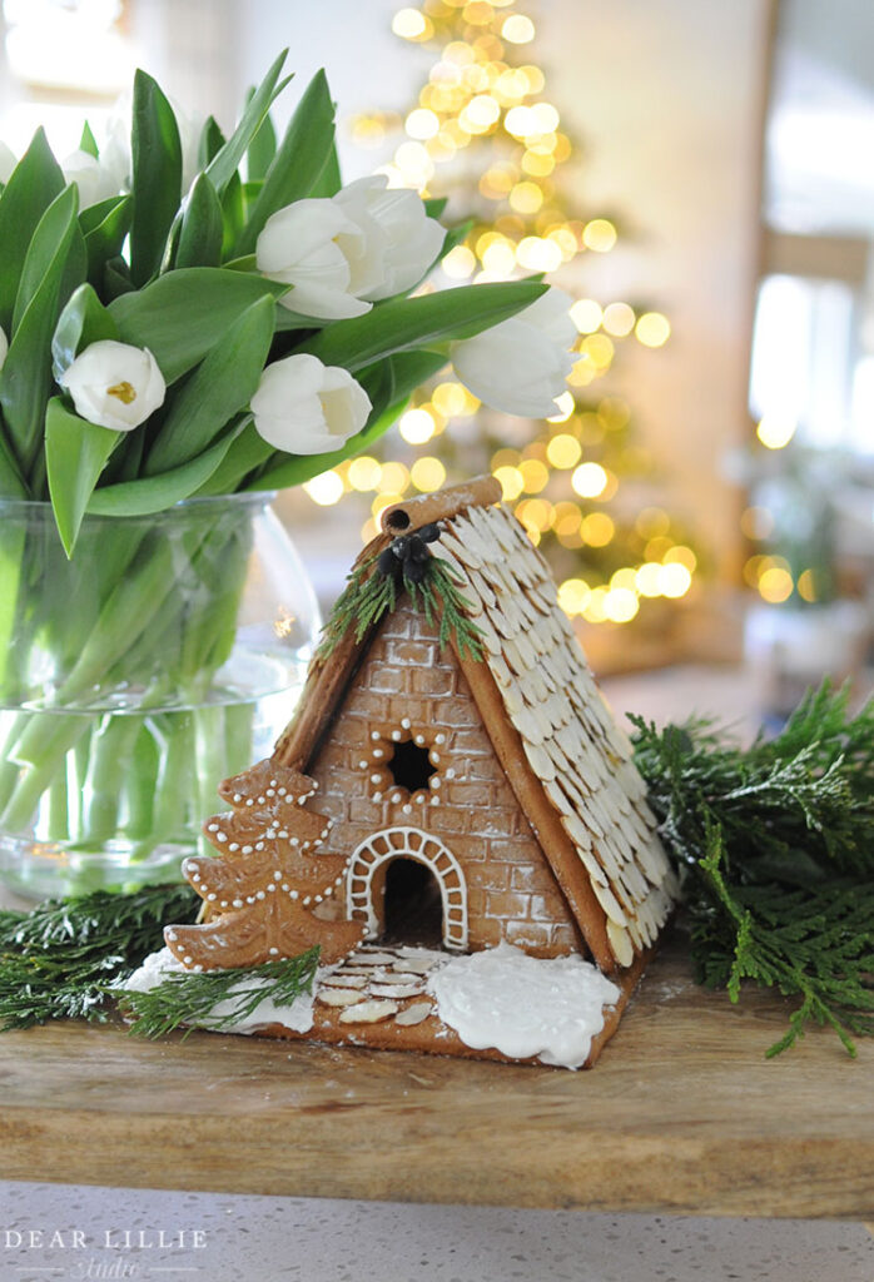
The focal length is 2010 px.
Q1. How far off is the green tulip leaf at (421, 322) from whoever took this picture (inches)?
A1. It's about 31.1 in away.

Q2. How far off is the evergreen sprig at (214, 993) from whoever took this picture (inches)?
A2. It's about 28.9 in away.

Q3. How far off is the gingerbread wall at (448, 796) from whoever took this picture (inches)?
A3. It's about 30.2 in away.

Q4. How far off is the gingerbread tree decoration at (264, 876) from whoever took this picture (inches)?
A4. It's about 29.2 in away.

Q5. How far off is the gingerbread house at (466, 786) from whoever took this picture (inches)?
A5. It's about 30.2 in away.

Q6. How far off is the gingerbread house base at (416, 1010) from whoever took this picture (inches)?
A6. It's about 28.8 in away.

